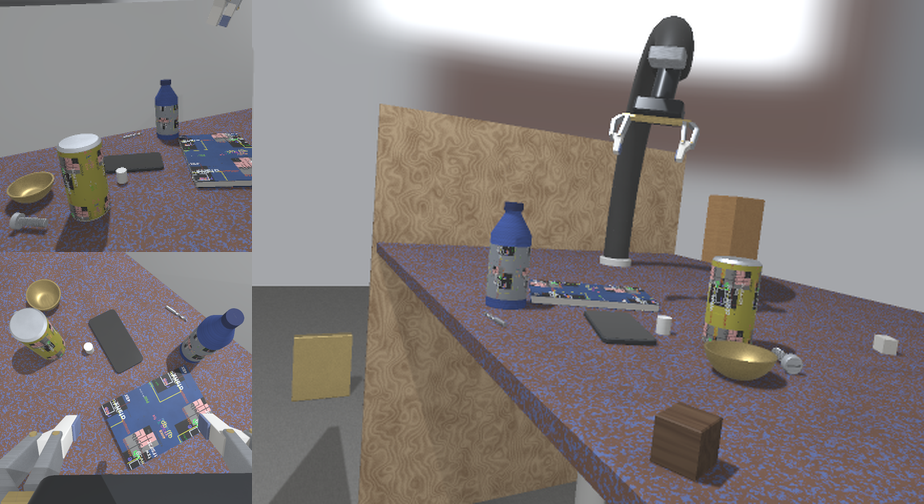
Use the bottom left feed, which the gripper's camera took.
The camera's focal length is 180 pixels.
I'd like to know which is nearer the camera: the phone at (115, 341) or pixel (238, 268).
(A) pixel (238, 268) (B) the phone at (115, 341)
(B)
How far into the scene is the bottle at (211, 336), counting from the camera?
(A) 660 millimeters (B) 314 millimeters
(B)
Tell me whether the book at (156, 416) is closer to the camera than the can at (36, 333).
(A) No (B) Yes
(A)
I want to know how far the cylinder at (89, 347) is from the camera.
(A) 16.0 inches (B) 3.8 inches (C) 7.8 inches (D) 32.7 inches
(A)
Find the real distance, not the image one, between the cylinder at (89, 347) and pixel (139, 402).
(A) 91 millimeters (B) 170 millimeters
(B)
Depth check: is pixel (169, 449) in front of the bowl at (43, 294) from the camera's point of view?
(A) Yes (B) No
(A)
